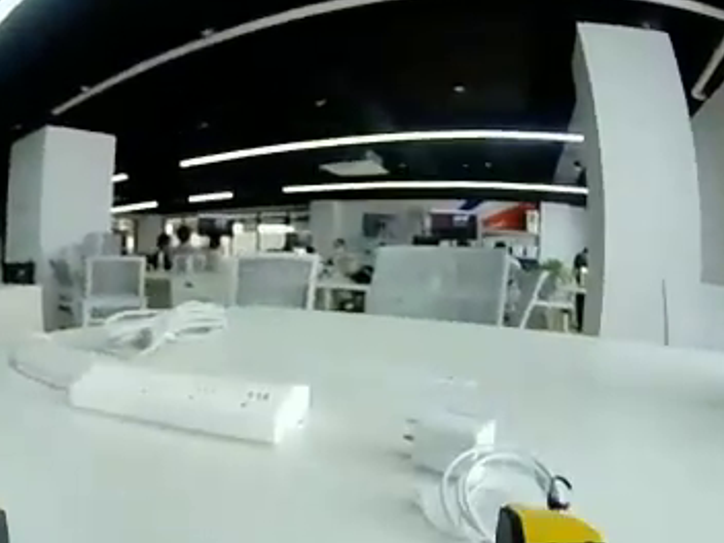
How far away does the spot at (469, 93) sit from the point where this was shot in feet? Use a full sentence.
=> The spot at (469, 93) sits 12.3ft from the camera.
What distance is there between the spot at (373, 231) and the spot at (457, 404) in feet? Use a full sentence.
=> The vector from the spot at (373, 231) to the spot at (457, 404) has a length of 14.0ft.
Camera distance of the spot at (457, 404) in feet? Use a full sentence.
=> Along the camera's viewing axis, the spot at (457, 404) is 1.4ft out.
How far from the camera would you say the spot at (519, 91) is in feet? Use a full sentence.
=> Seen from the camera, the spot at (519, 91) lies at a depth of 11.5ft.
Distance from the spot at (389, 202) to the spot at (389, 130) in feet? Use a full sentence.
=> The direct distance between the spot at (389, 130) and the spot at (389, 202) works out to 2.6ft.
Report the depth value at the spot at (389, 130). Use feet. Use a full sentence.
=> The spot at (389, 130) sits 14.9ft from the camera.
